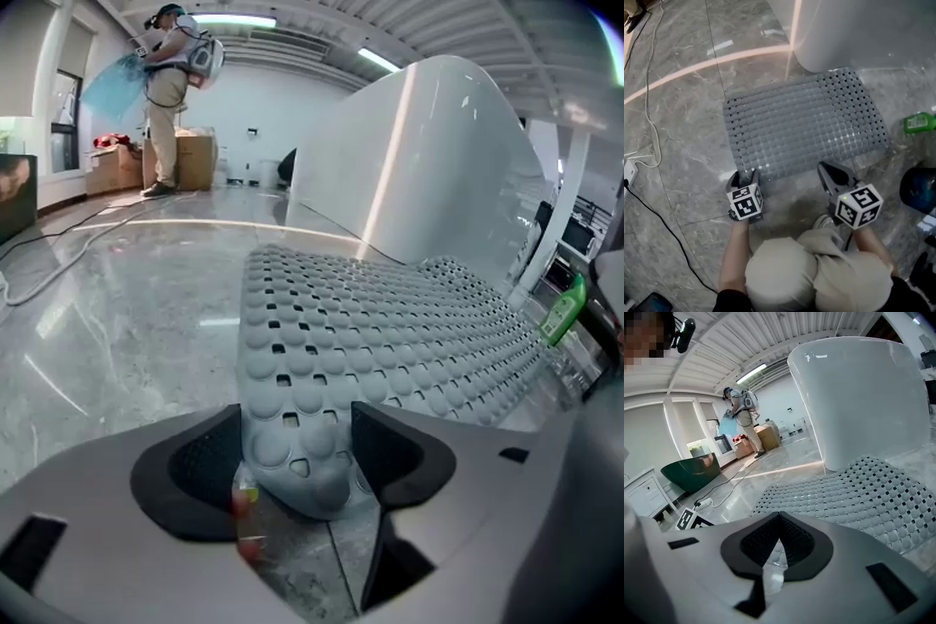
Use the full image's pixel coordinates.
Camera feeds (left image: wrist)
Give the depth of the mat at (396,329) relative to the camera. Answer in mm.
204 mm
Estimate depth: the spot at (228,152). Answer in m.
2.636 m
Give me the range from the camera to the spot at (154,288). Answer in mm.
170 mm
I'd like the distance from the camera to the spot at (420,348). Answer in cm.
18.7 cm
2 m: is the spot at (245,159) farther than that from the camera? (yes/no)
yes
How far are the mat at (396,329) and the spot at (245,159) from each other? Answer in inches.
166.3 in
